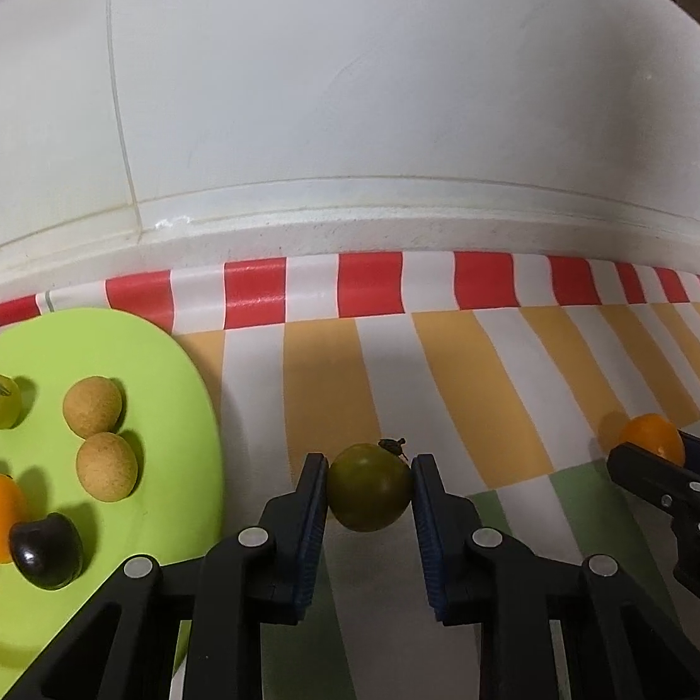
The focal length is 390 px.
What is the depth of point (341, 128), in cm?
17.5
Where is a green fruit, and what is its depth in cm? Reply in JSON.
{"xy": [368, 477], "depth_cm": 10.5}
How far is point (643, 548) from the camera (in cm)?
12.8
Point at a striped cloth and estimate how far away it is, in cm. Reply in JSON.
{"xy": [508, 367], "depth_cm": 19.5}
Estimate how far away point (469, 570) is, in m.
0.07
